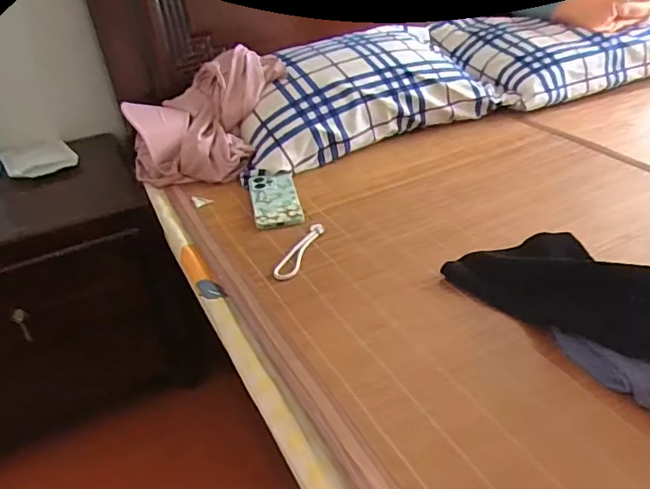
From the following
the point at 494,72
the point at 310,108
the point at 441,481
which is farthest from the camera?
the point at 494,72

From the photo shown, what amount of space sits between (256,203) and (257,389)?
38.0 cm

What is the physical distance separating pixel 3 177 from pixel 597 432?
1157mm

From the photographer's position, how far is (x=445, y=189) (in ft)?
2.79

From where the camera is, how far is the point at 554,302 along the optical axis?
63.9 centimetres

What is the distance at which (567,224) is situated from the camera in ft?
2.51

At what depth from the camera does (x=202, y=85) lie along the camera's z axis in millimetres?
1047

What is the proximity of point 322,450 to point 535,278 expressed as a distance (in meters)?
0.35

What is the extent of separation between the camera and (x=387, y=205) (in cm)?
82.0

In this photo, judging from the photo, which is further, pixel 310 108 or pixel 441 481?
pixel 310 108

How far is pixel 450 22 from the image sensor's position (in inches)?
52.13

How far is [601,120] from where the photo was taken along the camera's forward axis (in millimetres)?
1078

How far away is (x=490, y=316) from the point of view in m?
0.61

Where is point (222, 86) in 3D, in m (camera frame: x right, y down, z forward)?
(-0.201, -0.308, 1.003)

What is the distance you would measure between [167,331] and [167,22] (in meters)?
0.66

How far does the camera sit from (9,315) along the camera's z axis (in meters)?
0.86

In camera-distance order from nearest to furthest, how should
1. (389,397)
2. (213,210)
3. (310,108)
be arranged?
(389,397), (213,210), (310,108)

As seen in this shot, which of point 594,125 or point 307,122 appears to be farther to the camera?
point 594,125

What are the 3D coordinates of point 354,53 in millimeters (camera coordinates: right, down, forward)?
(62, -396, 1068)

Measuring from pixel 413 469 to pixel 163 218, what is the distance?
0.60 m

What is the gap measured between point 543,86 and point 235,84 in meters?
0.65

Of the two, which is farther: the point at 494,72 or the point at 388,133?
the point at 494,72

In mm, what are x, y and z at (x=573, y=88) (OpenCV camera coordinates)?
(543, -341, 1120)
